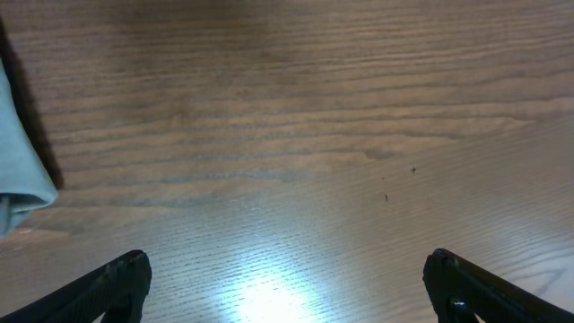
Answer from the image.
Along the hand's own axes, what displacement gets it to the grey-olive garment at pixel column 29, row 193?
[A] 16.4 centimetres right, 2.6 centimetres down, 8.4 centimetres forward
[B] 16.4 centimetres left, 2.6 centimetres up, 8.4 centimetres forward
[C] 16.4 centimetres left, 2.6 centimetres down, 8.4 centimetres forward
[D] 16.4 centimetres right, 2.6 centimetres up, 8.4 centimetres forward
C
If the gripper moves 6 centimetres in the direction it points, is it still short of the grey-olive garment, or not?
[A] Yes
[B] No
A
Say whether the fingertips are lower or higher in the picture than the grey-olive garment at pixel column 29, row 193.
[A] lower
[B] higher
A
